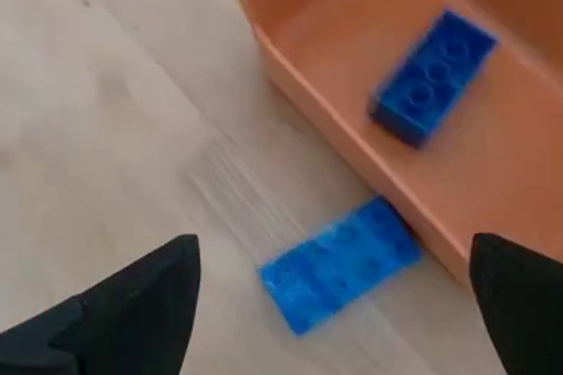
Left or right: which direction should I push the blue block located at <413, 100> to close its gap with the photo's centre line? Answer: Left
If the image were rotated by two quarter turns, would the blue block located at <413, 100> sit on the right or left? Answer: Left
